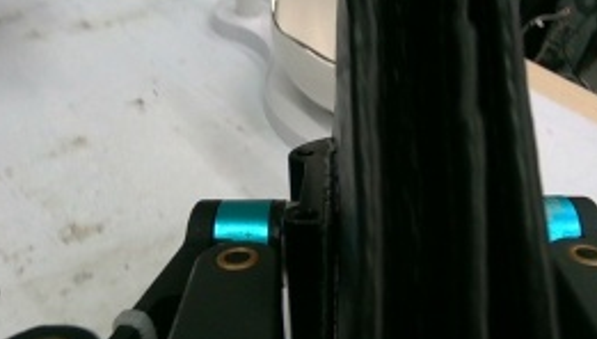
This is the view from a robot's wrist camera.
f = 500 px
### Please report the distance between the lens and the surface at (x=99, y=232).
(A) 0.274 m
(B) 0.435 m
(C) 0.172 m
(A) 0.274 m

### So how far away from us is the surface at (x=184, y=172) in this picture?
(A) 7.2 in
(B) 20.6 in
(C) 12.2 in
(C) 12.2 in

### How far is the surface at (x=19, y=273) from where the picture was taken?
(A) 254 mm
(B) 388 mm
(A) 254 mm

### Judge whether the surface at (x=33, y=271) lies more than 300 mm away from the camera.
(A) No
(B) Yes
(A) No

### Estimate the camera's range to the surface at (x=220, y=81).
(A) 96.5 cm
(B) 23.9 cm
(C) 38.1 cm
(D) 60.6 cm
(C) 38.1 cm

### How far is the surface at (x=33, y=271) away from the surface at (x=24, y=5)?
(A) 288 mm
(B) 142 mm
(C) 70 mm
(A) 288 mm

